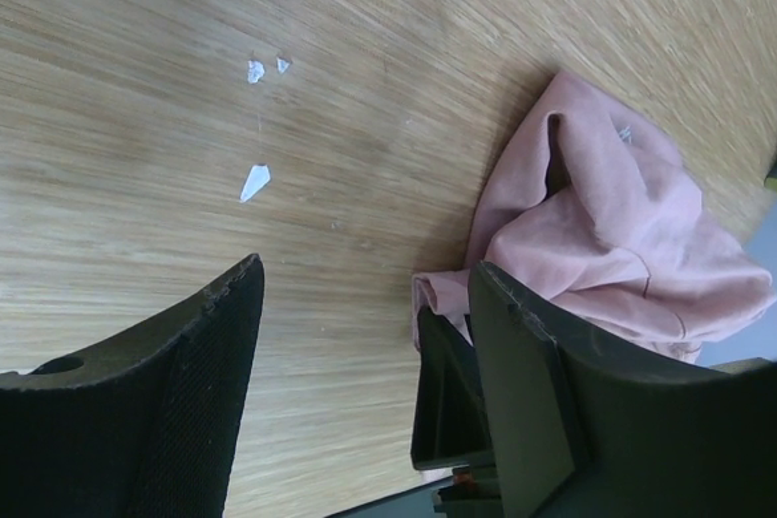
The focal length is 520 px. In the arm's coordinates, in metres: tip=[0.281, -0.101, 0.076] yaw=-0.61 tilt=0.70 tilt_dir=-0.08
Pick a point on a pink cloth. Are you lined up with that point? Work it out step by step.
Pink cloth: at (620, 246)
Spot straight below the gripper: (266, 177)
Error right in the image ≈ 0.160 m
Error up in the image ≈ -0.064 m
Image right, in the arm's axes = (cos(yaw), sin(yaw)) = (cos(-0.61), sin(-0.61)) = (0.820, -0.573)
Image up, in the arm's axes = (-sin(yaw), cos(yaw)) = (0.573, 0.820)
Move = error right × image right + error up × image up = 0.160 × (0.820, -0.573) + (-0.064) × (0.573, 0.820) = (0.095, -0.144) m
Target = tip + move = (0.281, -0.101) + (0.095, -0.144) = (0.376, -0.245) m
Distance to move = √(0.095² + (-0.144)²) = 0.173 m
Lined up (within 0.02 m)? 0.173 ≥ 0.02, so no
